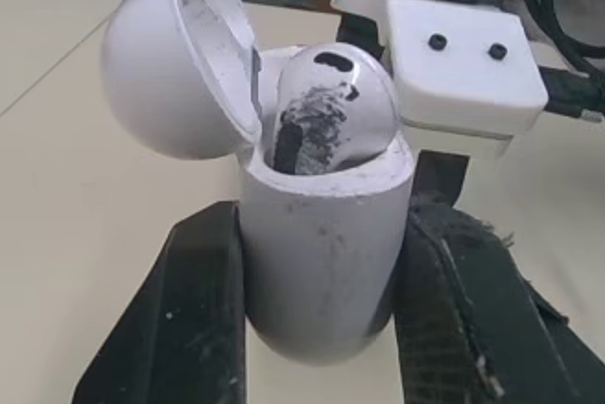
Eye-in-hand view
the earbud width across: 13 mm.
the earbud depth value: 79 mm.
